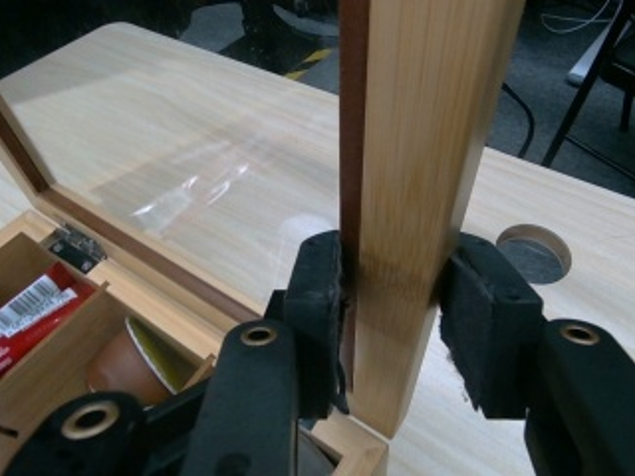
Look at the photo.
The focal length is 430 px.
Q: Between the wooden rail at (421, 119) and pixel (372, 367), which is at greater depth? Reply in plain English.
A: Of the wooden rail at (421, 119) and pixel (372, 367), the camera is farther from pixel (372, 367).
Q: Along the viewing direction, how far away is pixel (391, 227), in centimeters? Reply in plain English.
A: Along the camera's viewing axis, pixel (391, 227) is 8.0 cm out.
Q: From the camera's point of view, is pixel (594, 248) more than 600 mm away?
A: nope
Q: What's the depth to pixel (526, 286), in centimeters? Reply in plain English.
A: Pixel (526, 286) lies at roughly 7.3 cm from the camera.
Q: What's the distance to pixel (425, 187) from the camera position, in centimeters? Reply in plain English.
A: Looking through the camera, pixel (425, 187) is about 7.1 cm away.
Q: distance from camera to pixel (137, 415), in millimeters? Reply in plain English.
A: From the lens, pixel (137, 415) is about 61 mm away.
